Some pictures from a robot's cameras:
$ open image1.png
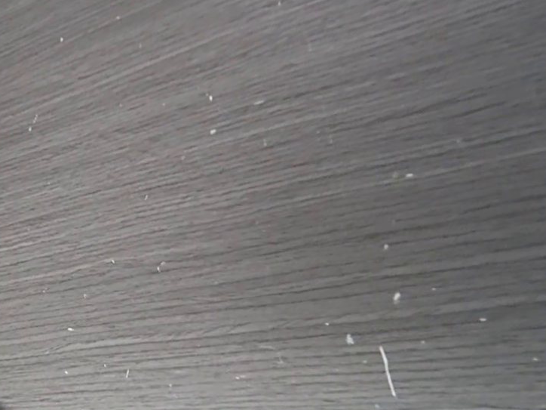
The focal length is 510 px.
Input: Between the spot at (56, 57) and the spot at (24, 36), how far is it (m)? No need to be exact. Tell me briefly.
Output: About 0.03 meters apart.
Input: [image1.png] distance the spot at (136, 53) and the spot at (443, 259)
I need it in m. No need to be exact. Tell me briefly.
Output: 0.16 meters
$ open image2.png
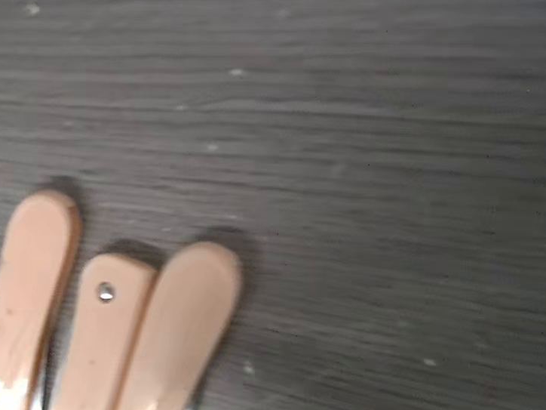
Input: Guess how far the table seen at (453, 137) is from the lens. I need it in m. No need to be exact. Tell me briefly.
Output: About 0.14 meters from the camera.
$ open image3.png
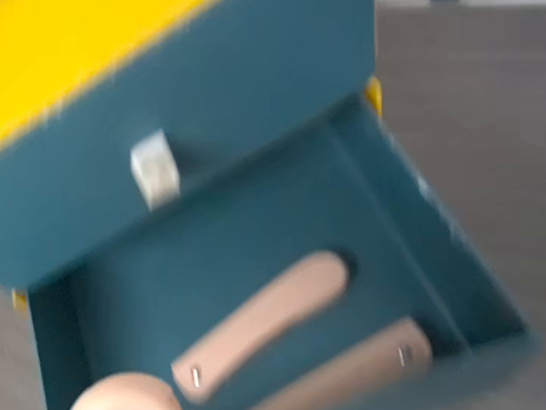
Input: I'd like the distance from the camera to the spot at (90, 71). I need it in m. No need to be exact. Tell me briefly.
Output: It's 0.17 meters away.
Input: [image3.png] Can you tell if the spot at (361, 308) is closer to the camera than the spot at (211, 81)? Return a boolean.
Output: False
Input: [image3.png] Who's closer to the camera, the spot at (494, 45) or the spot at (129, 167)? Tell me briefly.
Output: The spot at (129, 167) is the nearer one.
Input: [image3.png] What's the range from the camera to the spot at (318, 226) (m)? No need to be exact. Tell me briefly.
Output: About 0.28 meters from the camera.
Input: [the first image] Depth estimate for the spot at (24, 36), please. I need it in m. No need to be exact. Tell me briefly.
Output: I'd estimate 0.27 meters.
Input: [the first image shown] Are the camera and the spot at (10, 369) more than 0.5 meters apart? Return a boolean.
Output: False
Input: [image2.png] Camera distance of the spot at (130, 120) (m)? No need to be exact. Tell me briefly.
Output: The camera is 0.15 meters from the spot at (130, 120).
